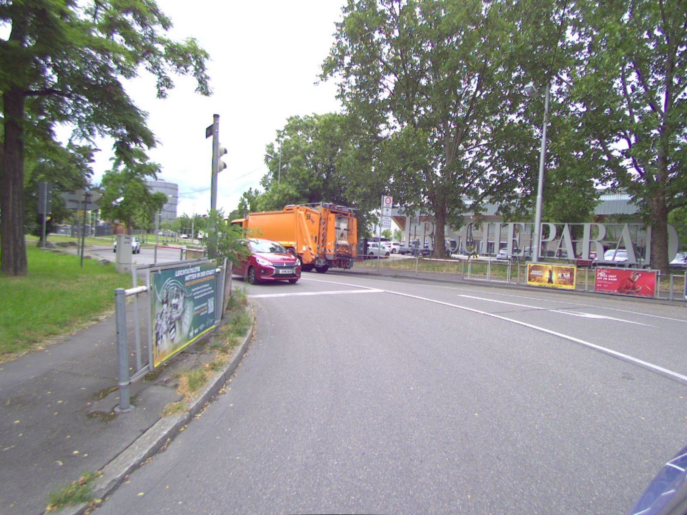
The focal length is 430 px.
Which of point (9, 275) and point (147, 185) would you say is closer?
point (9, 275)

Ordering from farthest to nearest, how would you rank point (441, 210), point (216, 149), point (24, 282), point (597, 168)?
point (441, 210)
point (597, 168)
point (24, 282)
point (216, 149)

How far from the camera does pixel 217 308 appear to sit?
605 centimetres

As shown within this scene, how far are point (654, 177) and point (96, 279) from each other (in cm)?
2214

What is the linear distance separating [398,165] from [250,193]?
89.1ft

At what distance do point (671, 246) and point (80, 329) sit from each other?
22.5 metres

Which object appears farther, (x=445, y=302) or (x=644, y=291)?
(x=644, y=291)

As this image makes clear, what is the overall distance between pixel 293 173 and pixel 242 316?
32.0m

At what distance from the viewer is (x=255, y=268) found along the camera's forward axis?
13548mm

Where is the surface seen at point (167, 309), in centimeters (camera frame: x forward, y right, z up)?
(422, -175, -50)

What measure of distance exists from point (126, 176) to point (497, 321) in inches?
2305

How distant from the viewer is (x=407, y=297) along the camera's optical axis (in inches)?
440

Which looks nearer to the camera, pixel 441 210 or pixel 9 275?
pixel 9 275

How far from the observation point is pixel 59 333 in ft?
18.1

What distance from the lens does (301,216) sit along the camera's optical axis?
2201cm

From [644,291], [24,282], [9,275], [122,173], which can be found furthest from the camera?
[122,173]

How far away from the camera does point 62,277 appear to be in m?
10.1

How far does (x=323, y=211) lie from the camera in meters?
20.7

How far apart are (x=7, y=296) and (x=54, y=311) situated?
4.93 feet

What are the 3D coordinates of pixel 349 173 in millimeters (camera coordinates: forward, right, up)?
(26195, 336, 4978)

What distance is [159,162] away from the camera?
5992cm

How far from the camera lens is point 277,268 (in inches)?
529

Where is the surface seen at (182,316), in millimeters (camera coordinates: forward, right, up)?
(4569, -1737, -606)
